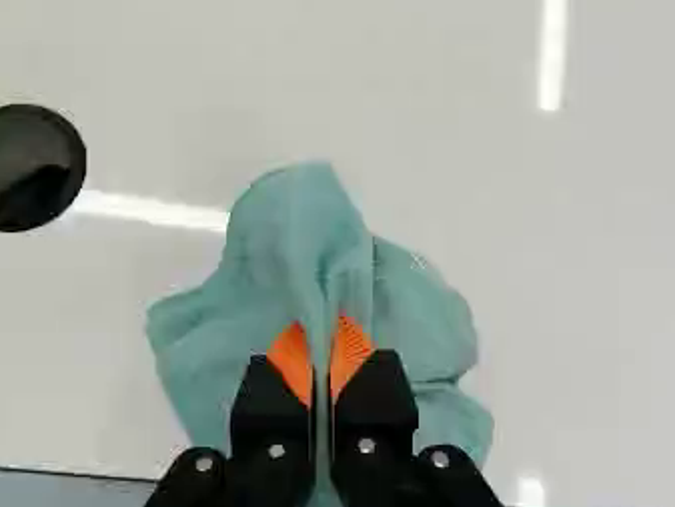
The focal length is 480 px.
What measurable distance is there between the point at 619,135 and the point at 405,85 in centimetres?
16.4

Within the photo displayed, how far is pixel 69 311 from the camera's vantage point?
0.973 ft

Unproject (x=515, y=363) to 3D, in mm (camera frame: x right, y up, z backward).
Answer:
(118, -73, -323)

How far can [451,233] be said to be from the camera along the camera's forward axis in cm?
33.5

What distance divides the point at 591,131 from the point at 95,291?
1.206 feet

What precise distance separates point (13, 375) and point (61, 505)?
2.579 feet

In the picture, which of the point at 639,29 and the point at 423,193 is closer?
the point at 423,193

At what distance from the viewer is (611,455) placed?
1.047 feet

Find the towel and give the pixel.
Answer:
(303, 239)

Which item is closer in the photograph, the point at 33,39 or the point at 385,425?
the point at 385,425

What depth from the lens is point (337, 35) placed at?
35.3 cm

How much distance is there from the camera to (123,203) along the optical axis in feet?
1.027

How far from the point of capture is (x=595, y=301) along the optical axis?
338mm

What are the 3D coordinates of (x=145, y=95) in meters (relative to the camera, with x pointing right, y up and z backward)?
(-0.134, 0.110, -0.328)

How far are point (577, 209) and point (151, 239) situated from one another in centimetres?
29.7

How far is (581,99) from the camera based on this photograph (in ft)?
1.200

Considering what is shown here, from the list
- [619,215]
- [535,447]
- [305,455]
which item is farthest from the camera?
[619,215]

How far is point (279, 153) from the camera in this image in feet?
1.088
